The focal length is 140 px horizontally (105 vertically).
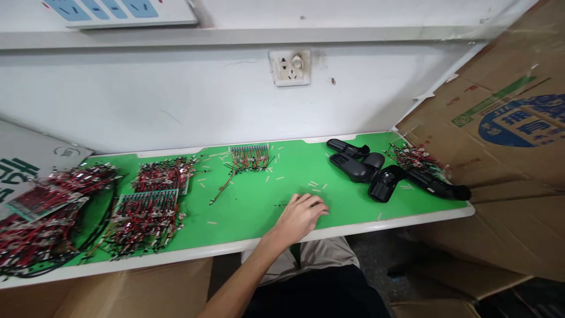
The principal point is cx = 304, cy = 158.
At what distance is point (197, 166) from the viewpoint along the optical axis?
0.43 meters

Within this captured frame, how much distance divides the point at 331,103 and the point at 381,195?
1.190ft

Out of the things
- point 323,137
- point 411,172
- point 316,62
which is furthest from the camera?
point 323,137

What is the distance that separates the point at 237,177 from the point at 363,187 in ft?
1.19

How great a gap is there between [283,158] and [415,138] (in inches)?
18.02

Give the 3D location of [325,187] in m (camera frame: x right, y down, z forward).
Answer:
(0.058, 0.106, 0.384)

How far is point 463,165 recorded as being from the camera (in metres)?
0.37

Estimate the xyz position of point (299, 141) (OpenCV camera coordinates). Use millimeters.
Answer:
(-16, -76, 501)

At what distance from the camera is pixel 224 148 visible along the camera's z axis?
471 mm

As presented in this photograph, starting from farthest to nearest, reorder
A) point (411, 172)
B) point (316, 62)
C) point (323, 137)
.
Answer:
1. point (323, 137)
2. point (411, 172)
3. point (316, 62)

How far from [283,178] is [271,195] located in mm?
68

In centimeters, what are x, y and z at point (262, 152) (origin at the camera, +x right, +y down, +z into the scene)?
(-13.9, -2.5, 45.9)

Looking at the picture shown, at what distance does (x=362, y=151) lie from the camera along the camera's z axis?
1.473ft

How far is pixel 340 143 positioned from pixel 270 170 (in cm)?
25.3

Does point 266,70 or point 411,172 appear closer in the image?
point 266,70

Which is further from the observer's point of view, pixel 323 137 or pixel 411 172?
pixel 323 137

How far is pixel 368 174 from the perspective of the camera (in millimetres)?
394

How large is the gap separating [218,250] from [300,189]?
23.6 centimetres

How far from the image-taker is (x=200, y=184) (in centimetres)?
38.9

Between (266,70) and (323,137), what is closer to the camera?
(266,70)

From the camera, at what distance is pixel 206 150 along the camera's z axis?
46.7 centimetres

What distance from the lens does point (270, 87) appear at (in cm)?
34.4

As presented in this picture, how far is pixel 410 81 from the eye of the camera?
385mm
